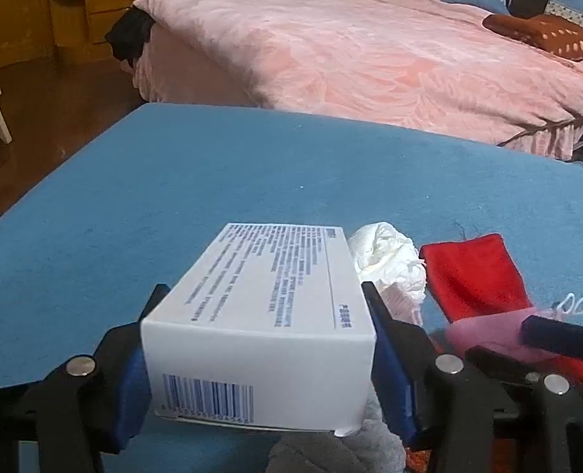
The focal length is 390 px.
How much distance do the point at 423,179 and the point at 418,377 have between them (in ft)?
0.98

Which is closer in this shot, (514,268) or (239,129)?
(514,268)

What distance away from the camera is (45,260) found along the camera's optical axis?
232mm

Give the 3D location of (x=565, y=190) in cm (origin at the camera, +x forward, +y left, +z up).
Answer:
(35.4, -31.1, 4.1)

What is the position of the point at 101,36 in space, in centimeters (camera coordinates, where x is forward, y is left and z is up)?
(228.9, 138.8, 144.5)

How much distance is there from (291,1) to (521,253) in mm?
1313

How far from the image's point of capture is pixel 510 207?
0.32 meters

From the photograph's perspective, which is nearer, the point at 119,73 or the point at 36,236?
the point at 36,236

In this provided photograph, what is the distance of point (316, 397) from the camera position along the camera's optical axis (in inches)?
3.39

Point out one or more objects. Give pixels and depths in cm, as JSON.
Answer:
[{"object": "mask", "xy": [484, 327], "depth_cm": 19.6}, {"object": "pink bed", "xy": [389, 58], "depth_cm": 60.0}, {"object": "white printed box", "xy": [264, 302], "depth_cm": 9.9}]

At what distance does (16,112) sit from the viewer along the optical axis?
1.62 metres

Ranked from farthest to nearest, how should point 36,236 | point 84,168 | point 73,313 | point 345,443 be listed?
point 84,168
point 36,236
point 73,313
point 345,443

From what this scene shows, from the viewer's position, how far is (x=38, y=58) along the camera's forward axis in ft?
8.18

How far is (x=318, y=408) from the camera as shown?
87 mm

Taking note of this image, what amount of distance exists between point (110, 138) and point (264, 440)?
13.67 inches

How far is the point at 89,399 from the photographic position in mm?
69

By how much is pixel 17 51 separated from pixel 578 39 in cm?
385.5

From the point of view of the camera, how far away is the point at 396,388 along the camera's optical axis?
8.0 centimetres
